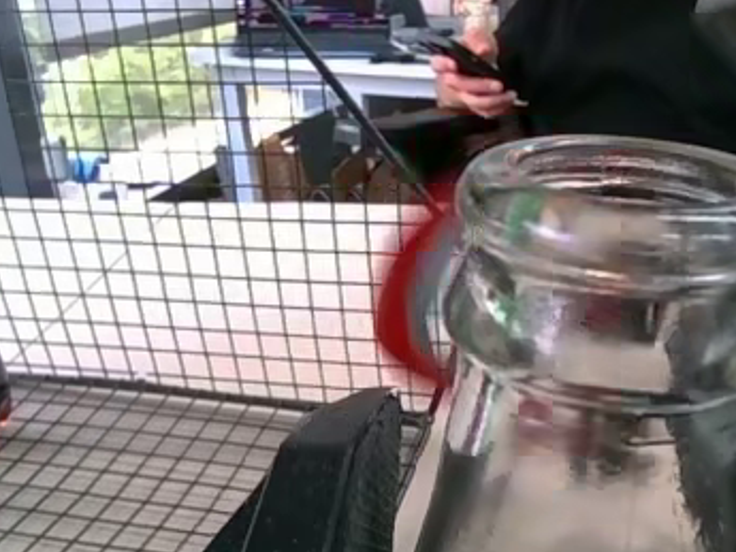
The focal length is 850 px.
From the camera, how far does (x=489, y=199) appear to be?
0.272ft

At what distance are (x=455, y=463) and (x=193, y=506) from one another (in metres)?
0.250

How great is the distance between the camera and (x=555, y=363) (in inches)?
2.98

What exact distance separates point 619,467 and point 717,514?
0.035 ft

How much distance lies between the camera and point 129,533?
0.993 feet

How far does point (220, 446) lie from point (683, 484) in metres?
0.293

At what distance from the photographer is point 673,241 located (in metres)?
0.073

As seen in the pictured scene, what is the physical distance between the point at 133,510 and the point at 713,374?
0.279m

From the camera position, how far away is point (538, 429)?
0.078 meters

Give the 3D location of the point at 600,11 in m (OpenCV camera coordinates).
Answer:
(0.284, -0.322, 1.031)

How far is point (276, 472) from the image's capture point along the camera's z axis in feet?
0.268

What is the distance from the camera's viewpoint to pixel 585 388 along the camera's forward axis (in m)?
0.075

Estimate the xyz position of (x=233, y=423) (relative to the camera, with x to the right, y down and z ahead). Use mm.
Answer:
(-56, 63, 365)

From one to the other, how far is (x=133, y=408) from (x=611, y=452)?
33.4 centimetres

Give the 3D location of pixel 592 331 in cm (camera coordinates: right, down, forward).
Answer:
(2.0, 0.5, 7.4)

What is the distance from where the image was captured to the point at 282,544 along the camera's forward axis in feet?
0.231

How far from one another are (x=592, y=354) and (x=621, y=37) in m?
1.008

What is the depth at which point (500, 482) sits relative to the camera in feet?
0.265
